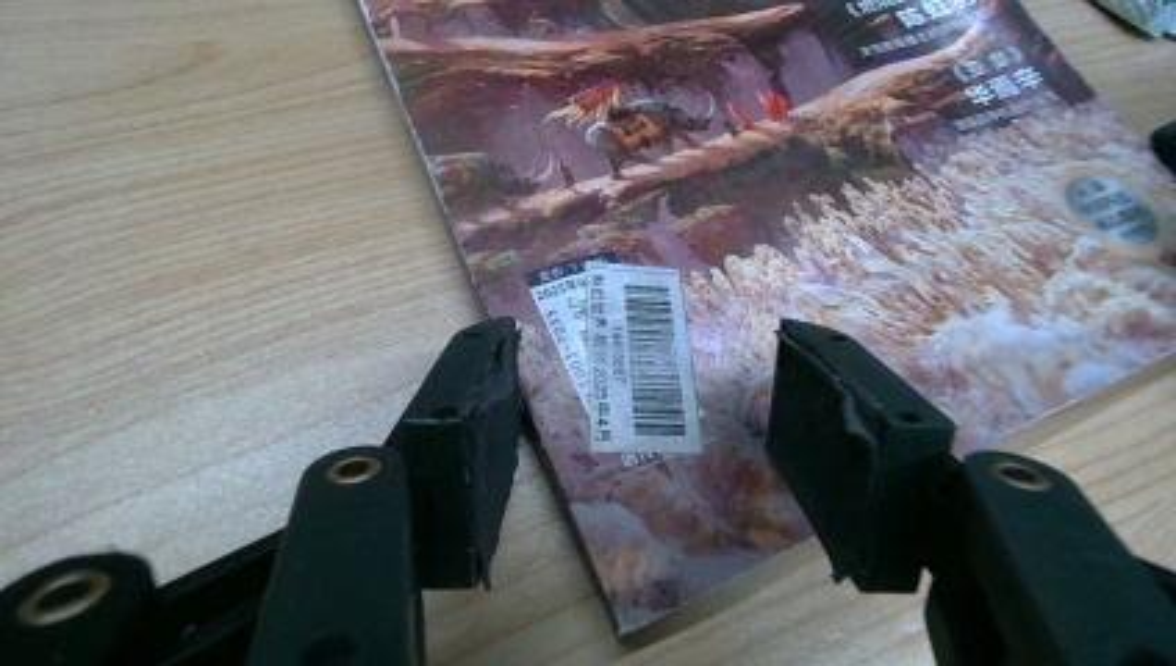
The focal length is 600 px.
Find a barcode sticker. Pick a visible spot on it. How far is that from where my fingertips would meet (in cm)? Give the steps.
Where the fingertips would meet: at (643, 369), depth ≈ 11.2 cm
Barcode sticker: at (639, 351), depth ≈ 10.2 cm
Ahead = object depth - fingertip depth = 10.2 - 11.2 = -1.0 cm
Right of the fingertips ≈ -0.2 cm
Down from the fingertips ≈ -0.4 cm
Total distance = sqrt(ahead^2 + right^2 + down^2) = sqrt((-1.0)^2 + (-0.2)^2 + (-0.4)^2) = 1.1 cm
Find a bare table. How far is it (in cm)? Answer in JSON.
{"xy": [209, 209], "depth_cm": 12.0}
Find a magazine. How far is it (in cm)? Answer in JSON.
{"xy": [836, 209], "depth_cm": 13.5}
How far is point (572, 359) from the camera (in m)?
0.099
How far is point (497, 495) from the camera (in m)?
0.080
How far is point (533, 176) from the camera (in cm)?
12.4
